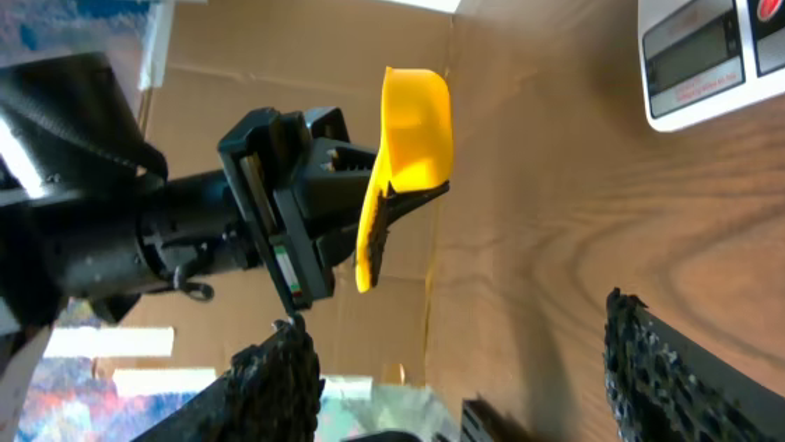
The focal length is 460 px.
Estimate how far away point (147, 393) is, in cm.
83.0
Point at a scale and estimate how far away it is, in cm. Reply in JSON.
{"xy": [760, 24], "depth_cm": 20.2}
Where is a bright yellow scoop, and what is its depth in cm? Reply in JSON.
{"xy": [414, 157], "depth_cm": 21.5}
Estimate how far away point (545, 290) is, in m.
0.426
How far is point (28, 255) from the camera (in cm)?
22.1
